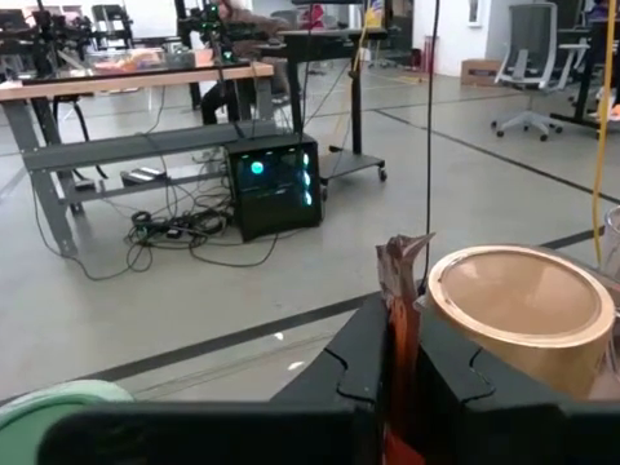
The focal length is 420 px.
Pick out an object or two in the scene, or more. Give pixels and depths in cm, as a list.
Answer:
- tan-lidded jar (519, 310): 13.1 cm

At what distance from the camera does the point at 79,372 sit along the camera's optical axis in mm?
1500

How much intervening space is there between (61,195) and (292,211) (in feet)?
4.23

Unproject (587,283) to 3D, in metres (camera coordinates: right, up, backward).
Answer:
(0.093, -0.017, -0.131)

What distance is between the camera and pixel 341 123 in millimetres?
3660

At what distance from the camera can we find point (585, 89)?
11.603ft

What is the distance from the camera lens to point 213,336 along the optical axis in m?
1.60

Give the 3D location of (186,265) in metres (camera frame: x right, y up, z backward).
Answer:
(-0.590, -0.160, -2.083)

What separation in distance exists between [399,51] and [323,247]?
5.05 meters

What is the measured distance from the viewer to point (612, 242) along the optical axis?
0.21 metres

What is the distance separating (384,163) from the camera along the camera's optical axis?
9.638ft

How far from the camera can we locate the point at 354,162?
9.484 feet

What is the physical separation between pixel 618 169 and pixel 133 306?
125.61 inches

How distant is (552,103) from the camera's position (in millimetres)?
4024

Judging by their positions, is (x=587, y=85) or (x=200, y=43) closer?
(x=200, y=43)

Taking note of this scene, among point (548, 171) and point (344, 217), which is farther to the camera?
point (548, 171)

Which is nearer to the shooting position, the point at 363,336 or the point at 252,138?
the point at 363,336

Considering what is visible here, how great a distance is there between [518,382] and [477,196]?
8.856ft
